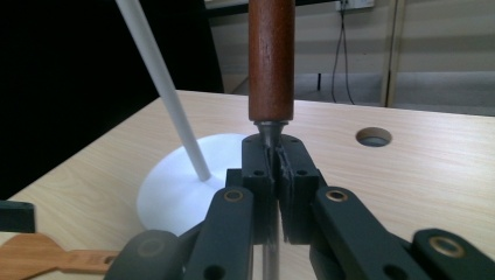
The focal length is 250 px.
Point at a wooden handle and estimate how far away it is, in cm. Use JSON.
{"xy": [270, 12], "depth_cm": 9.2}
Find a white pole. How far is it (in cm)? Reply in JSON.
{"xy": [145, 43], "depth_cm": 25.2}
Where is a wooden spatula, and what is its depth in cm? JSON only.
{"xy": [33, 256], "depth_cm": 32.6}
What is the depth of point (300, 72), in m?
1.533
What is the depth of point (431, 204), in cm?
26.7
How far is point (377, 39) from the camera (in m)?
1.228
